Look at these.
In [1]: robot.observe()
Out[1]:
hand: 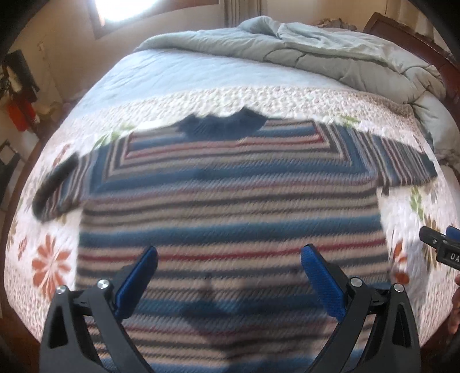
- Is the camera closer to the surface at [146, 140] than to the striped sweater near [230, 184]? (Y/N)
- N
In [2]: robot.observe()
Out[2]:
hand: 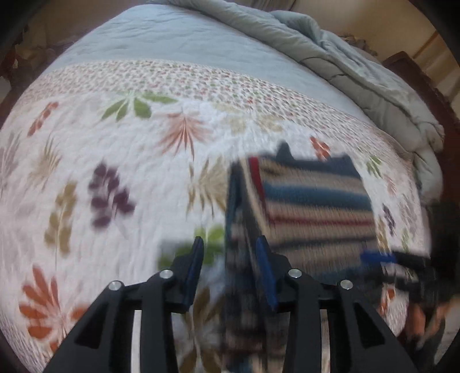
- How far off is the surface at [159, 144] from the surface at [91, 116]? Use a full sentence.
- A straight line from the surface at [91, 116] to the surface at [159, 144] would be 5.8 in long.
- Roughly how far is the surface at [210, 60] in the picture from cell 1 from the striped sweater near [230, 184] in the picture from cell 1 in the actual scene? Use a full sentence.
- A string stretched from the surface at [210, 60] in the picture from cell 1 to the striped sweater near [230, 184] in the picture from cell 1 would measure 28.8 in.
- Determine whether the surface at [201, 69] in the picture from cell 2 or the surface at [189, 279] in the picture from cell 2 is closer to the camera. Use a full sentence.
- Of the surface at [201, 69] in the picture from cell 2 and the surface at [189, 279] in the picture from cell 2, the shallower in depth is the surface at [189, 279] in the picture from cell 2.
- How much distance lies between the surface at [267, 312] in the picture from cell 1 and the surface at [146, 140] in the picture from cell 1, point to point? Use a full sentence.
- Measured in 3D, the distance from the surface at [267, 312] in the picture from cell 1 to the surface at [146, 140] in the picture from cell 1 is 14.8 in.
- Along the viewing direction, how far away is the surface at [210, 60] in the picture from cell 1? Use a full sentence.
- Measured from the camera, the surface at [210, 60] in the picture from cell 1 is 25.5 in away.
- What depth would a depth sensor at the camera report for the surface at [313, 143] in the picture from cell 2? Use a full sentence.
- The range from the camera to the surface at [313, 143] in the picture from cell 2 is 12.9 in.
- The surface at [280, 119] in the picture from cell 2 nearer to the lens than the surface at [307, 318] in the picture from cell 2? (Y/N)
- N
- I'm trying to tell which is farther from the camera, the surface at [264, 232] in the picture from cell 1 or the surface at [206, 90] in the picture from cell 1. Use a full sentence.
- Depth comparison of the surface at [264, 232] in the picture from cell 1 and the surface at [206, 90] in the picture from cell 1: the farther is the surface at [206, 90] in the picture from cell 1.
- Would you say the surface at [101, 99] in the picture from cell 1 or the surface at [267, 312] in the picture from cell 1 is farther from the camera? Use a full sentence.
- For the surface at [101, 99] in the picture from cell 1 versus the surface at [267, 312] in the picture from cell 1, the deeper object is the surface at [101, 99] in the picture from cell 1.
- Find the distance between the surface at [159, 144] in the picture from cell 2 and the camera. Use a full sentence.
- The picture puts the surface at [159, 144] in the picture from cell 2 at a depth of 9.0 in.
